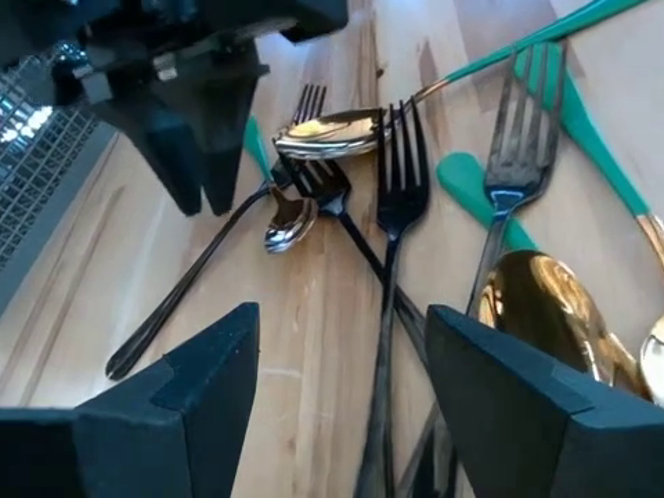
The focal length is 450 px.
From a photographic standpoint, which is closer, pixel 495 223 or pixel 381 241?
pixel 495 223

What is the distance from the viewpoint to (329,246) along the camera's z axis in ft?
0.72

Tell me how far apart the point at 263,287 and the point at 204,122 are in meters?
0.09

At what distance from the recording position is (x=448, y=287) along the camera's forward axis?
0.17 m

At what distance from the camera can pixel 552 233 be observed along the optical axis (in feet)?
0.55

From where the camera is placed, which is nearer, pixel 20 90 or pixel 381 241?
pixel 381 241

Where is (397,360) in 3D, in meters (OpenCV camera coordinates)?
(0.024, 0.042, 0.169)

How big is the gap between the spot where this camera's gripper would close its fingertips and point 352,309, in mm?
82

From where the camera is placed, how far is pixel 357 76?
0.29 m

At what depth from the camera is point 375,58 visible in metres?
0.29

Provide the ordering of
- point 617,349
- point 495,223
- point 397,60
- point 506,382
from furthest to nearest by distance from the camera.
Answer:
point 397,60 > point 495,223 > point 617,349 > point 506,382

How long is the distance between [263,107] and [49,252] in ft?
0.77

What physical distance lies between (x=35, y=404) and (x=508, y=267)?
28.5 centimetres

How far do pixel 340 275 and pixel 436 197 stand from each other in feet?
0.18

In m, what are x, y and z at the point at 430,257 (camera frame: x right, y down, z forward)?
(0.040, 0.004, 0.187)

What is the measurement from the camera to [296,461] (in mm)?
164

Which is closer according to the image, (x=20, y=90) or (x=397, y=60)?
(x=397, y=60)

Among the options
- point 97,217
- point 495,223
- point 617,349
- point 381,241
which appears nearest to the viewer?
point 617,349

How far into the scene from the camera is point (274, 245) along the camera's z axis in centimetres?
22.4

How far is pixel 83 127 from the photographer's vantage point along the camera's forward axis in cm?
43.8

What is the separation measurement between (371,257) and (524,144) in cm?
7.9

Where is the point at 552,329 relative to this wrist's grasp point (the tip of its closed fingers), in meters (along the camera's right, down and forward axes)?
(0.059, 0.002, 0.018)

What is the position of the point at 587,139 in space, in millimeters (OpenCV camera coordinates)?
(98, -43, 180)

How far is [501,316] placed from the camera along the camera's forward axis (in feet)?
0.44

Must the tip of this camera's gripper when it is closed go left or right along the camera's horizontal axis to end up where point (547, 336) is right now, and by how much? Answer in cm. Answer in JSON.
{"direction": "right", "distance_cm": 5.7}

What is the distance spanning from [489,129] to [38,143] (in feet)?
1.29

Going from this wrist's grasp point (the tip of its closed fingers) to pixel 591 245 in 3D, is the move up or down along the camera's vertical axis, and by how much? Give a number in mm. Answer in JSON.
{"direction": "up", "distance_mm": 21}
